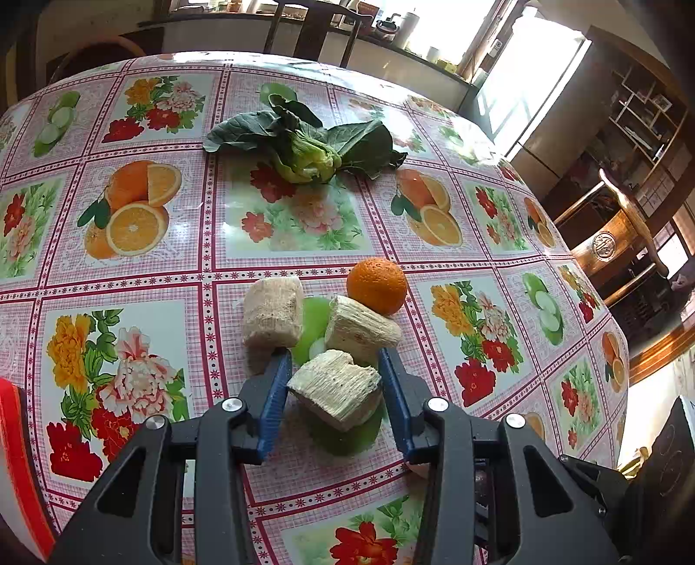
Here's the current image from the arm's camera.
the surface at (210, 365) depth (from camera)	11.5 centimeters
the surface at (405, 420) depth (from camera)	7.2 centimeters
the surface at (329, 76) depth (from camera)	26.4 centimeters
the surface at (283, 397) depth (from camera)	9.8 centimeters
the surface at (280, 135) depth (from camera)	18.2 centimeters
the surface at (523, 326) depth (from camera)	20.4 centimeters
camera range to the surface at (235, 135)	18.2 centimeters
